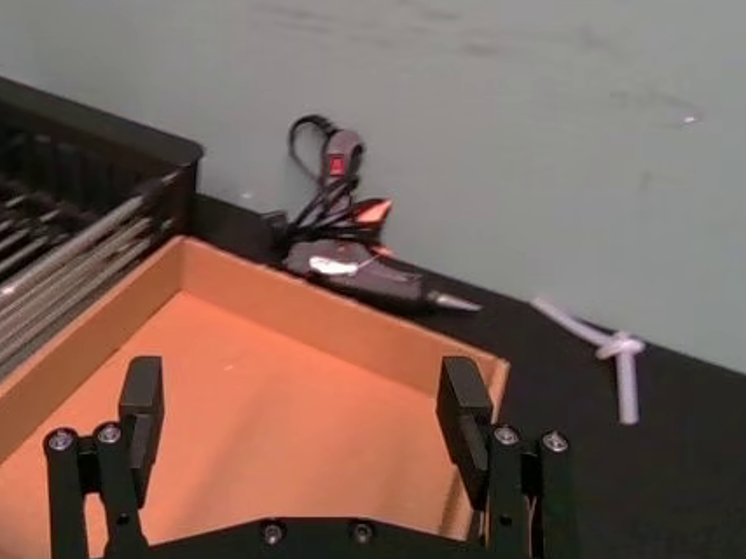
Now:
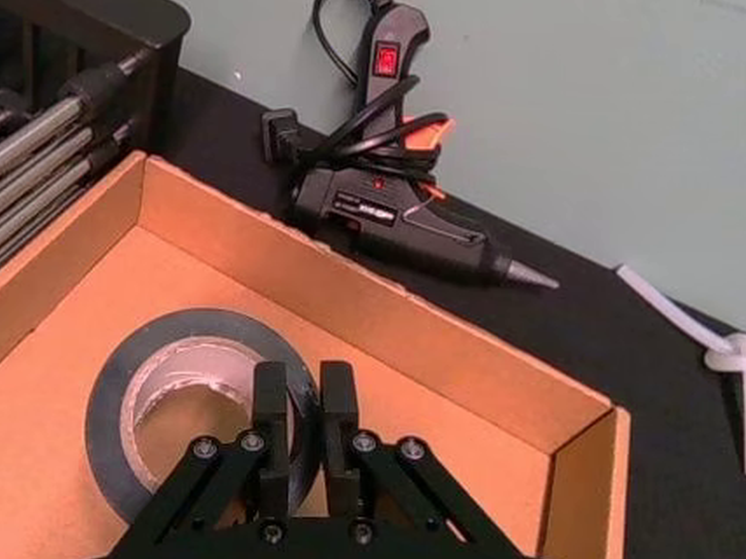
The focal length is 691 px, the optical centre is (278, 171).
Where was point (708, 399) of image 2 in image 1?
[599, 379]
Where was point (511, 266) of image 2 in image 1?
[441, 296]
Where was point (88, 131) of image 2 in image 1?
[146, 220]
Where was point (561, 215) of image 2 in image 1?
[482, 264]
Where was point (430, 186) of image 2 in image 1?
[379, 247]
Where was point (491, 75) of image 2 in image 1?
[411, 170]
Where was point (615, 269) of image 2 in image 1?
[529, 301]
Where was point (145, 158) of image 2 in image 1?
[183, 239]
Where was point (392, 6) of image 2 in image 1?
[337, 131]
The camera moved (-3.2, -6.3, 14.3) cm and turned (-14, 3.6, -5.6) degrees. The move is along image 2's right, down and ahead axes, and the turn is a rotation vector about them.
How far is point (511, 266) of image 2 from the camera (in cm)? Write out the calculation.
In image 1: (441, 296)
Lens distortion: small
Without the rotation = (441, 296) rotated by (14, -3.6, 5.6) degrees = (389, 138)
Disparity in y = 138 − 266 = -128 px
Pixels from centre = 138 − 171 = -33 px
Depth = (focal length × move down − pixels from centre × move ahead) ÷ disparity = (691 × (-6.3) − (-33) × 14.3) ÷ (-128) = (-4353.3 − (-471.9)) ÷ (-128) = -3881.4 ÷ (-128) = 30.3 cm
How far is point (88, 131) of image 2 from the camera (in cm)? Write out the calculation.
In image 1: (146, 220)
Lens distortion: small
Without the rotation = (146, 220) rotated by (14, -3.6, 5.6) degrees = (102, 34)
Disparity in y = 34 − 131 = -97 px
Pixels from centre = 34 − 171 = -137 px
Depth = (focal length × move down − pixels from centre × move ahead) ÷ disparity = (691 × (-6.3) − (-137) × 14.3) ÷ (-97) = (-4353.3 − (-1959.1)) ÷ (-97) = -2394.2 ÷ (-97) = 24.7 cm
